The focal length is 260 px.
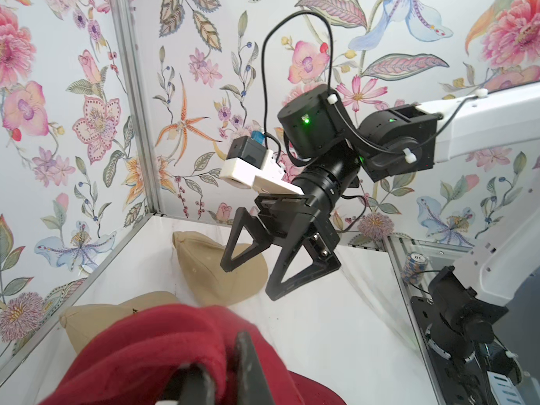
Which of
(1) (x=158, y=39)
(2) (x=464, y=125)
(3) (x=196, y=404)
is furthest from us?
(1) (x=158, y=39)

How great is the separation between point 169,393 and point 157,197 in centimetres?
87.2

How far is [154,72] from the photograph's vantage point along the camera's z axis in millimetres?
692

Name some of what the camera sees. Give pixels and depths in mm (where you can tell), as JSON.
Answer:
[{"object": "thin black cable", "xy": [262, 65]}, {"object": "small green light", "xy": [304, 119], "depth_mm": 304}]

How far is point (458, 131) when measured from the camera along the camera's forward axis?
327mm

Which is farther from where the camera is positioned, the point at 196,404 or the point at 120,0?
the point at 120,0

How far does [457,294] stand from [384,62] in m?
0.459

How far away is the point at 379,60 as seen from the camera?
2.066 feet

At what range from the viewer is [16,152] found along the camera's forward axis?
0.419 m

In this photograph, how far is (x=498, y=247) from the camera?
44.0 cm

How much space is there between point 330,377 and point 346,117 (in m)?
0.409

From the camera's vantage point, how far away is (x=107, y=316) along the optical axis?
0.402 meters

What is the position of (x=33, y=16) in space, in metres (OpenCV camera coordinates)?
(-0.444, -0.328, 0.420)

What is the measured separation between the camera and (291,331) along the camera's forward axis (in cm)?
54.1

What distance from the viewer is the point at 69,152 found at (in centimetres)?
53.6

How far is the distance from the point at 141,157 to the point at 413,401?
0.842 m

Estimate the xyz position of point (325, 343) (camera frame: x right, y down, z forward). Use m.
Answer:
(0.101, 0.251, 0.532)

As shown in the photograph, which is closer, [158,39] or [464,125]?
[464,125]
